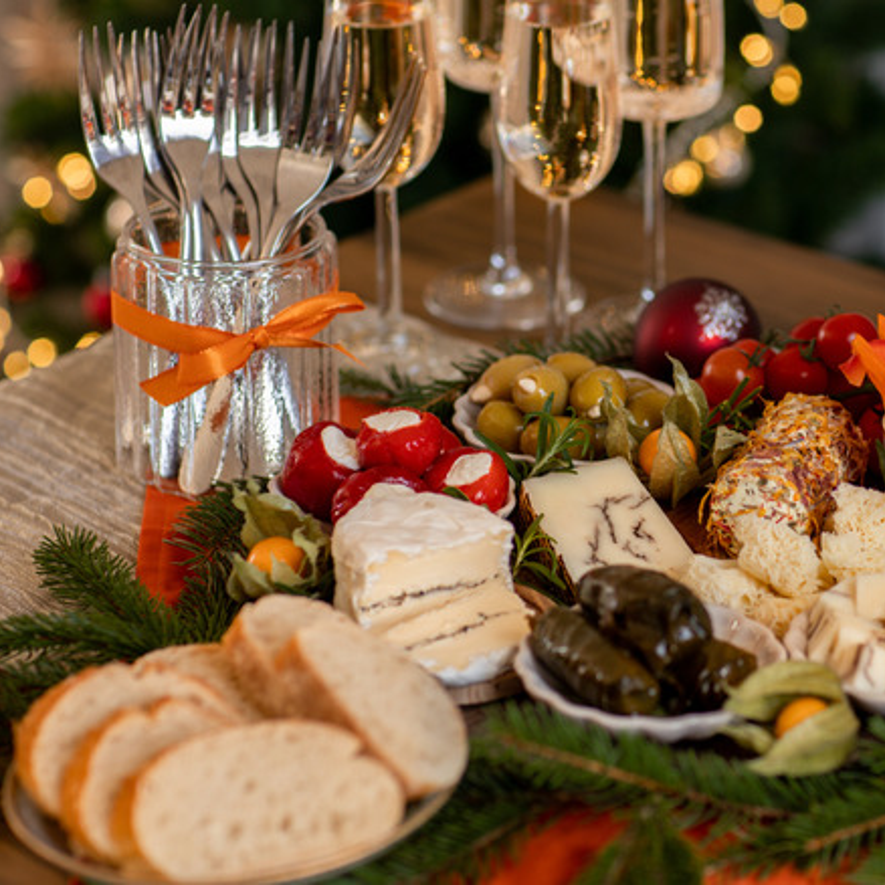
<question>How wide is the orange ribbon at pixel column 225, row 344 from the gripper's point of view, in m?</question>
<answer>I'd put it at 0.016 m.</answer>
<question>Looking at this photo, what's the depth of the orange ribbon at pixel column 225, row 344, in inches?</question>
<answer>Close to 38.2 in.</answer>
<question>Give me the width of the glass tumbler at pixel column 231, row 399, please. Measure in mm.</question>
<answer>I'd say 94 mm.</answer>
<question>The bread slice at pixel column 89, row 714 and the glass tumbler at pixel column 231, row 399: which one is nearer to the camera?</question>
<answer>It looks like the bread slice is nearer.</answer>
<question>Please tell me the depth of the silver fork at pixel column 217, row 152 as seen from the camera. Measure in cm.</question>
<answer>Close to 96.1 cm.</answer>
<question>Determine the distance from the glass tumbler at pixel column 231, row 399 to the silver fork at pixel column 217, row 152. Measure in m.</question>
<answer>roughly 0.102 m</answer>
